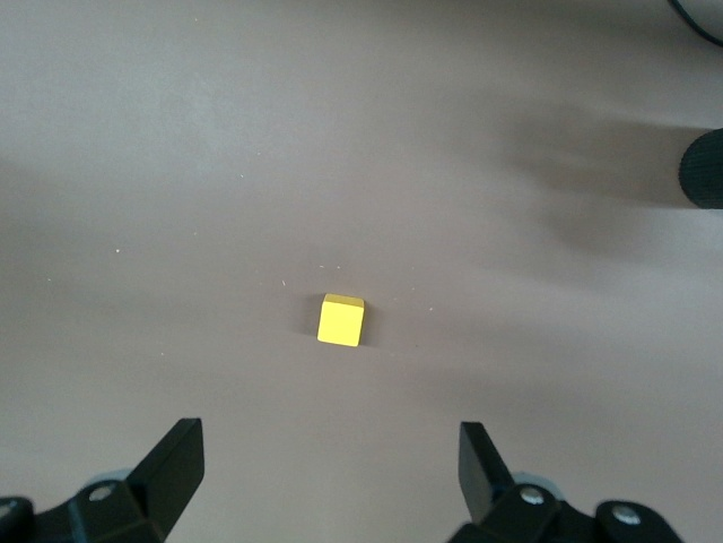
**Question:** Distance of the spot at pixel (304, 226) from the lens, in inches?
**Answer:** 22.0 in

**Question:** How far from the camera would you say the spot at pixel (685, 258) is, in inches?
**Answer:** 21.7 in

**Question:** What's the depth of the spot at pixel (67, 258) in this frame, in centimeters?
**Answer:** 57.1 cm

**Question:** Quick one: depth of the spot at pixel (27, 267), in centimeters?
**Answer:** 57.4 cm

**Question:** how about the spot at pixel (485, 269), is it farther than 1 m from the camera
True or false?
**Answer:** false

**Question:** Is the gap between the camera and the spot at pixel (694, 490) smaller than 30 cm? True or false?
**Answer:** false

